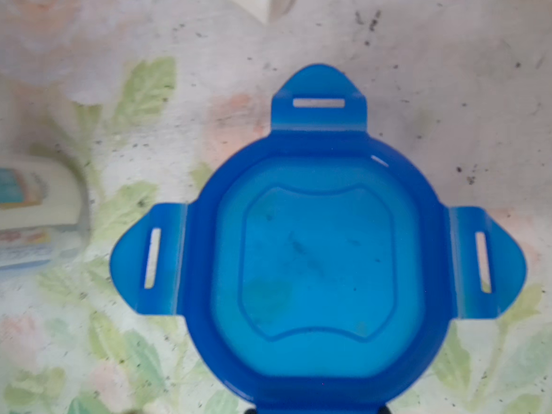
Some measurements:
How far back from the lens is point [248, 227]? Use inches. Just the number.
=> 3.9
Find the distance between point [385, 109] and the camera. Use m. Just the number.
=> 0.172
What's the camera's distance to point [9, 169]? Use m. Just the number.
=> 0.192
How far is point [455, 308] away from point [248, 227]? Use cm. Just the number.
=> 6.8
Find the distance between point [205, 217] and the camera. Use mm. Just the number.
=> 102
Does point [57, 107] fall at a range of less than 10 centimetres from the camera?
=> no
